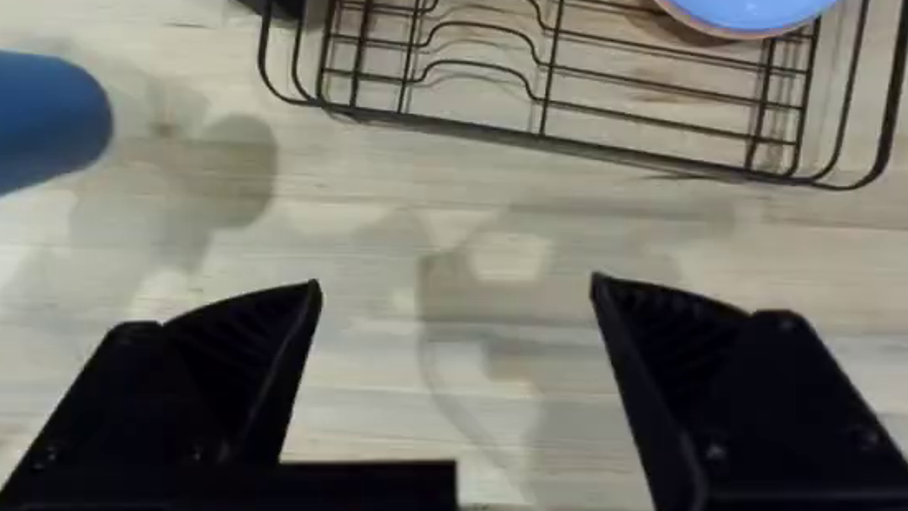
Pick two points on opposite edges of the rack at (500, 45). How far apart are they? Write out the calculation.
True size ≈ 45.2 cm
Opposite edges: (261, 69), (905, 69)
Apparent size = 905 - 261 = 644 px
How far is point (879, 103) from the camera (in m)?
0.465
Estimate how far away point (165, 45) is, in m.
0.483
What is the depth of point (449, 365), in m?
0.474
